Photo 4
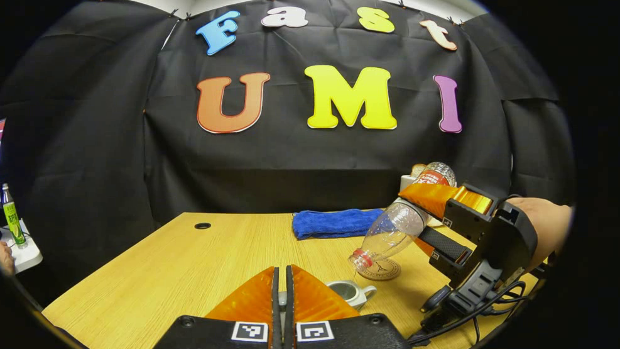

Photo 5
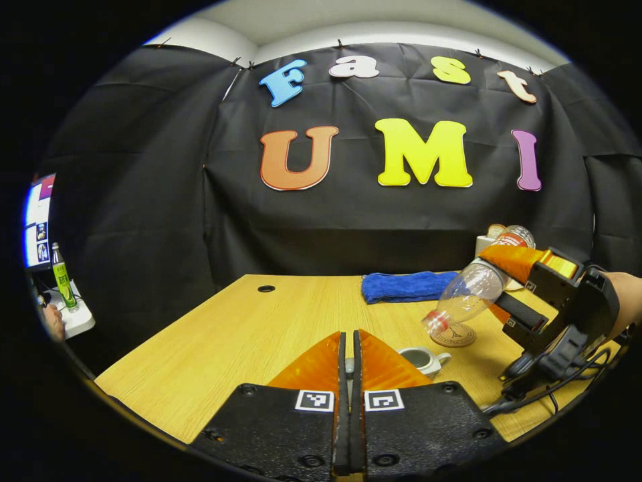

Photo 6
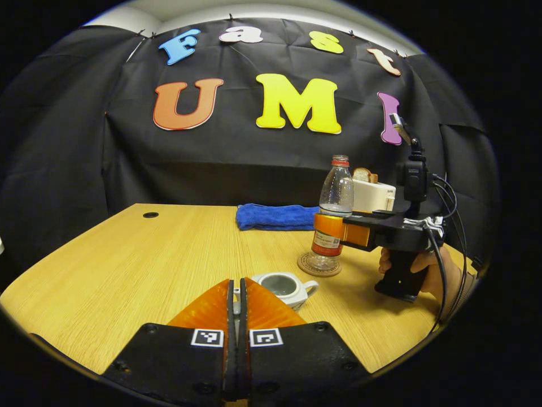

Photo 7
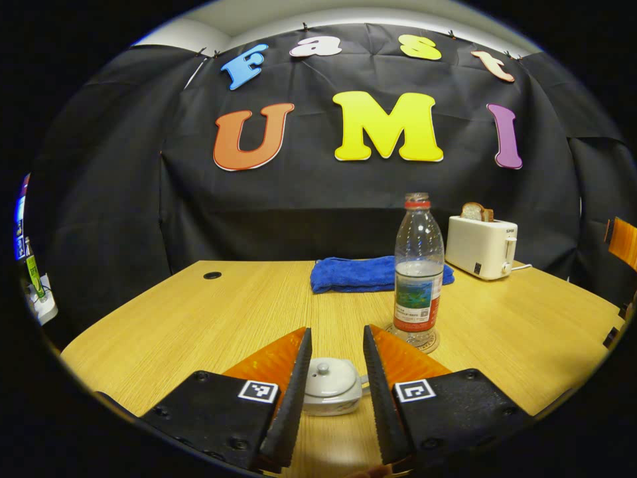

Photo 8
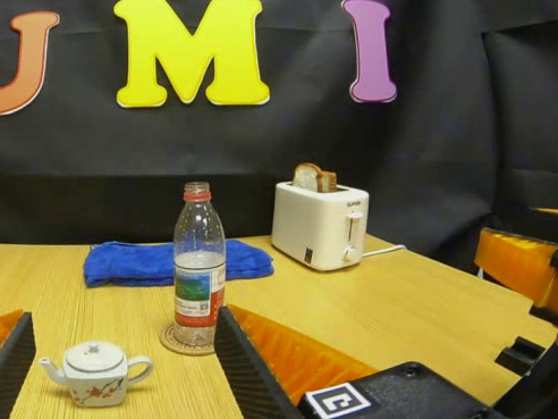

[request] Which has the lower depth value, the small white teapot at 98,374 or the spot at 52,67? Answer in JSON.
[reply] {"answer": "small white teapot at 98,374"}
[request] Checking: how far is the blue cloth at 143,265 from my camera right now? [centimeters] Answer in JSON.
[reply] {"answer_cm": 55}
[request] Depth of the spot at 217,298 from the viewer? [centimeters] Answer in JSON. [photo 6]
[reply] {"answer_cm": 11}
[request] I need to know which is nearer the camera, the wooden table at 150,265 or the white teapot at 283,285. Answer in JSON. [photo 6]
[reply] {"answer": "white teapot"}
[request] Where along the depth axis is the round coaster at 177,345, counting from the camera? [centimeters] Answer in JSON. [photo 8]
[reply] {"answer_cm": 39}
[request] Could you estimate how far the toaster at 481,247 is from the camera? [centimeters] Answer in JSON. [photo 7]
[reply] {"answer_cm": 37}
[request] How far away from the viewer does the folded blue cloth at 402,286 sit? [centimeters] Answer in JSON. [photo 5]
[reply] {"answer_cm": 48}
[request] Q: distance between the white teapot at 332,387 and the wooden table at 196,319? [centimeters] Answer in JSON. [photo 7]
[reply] {"answer_cm": 29}
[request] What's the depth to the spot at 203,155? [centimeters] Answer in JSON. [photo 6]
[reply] {"answer_cm": 57}
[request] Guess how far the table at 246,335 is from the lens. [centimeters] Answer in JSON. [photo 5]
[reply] {"answer_cm": 33}
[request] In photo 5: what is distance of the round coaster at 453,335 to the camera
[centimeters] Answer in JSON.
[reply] {"answer_cm": 28}
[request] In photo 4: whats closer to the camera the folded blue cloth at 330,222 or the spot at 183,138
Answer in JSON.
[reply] {"answer": "folded blue cloth at 330,222"}
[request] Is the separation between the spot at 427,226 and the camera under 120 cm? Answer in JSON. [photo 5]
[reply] {"answer": true}
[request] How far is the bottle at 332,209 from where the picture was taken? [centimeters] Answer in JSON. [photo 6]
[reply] {"answer_cm": 25}
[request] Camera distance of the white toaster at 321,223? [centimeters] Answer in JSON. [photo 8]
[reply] {"answer_cm": 62}
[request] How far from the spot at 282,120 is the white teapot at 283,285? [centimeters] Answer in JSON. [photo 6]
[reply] {"answer_cm": 60}
